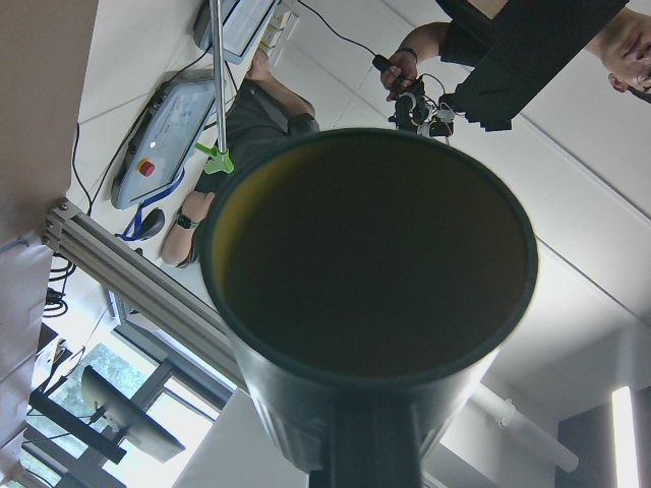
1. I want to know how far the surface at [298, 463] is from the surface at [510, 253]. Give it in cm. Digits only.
8.3
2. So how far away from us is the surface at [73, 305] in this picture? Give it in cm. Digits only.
116.8
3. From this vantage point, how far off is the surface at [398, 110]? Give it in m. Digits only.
1.060
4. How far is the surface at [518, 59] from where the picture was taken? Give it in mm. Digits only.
853
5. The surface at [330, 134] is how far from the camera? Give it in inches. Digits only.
5.6
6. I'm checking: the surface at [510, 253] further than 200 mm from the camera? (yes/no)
no
